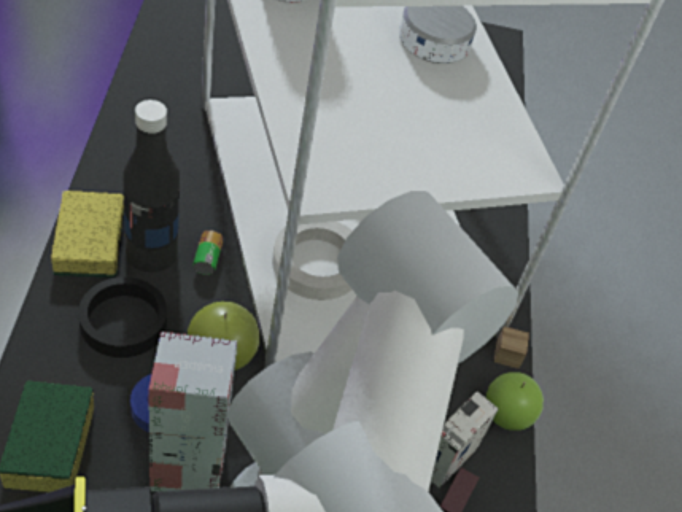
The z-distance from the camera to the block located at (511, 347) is 114 cm.
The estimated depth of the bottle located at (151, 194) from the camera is 107 cm.
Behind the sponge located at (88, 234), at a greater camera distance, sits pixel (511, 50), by 40 cm.
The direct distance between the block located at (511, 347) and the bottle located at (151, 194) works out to 45 cm.
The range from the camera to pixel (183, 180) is 127 cm.
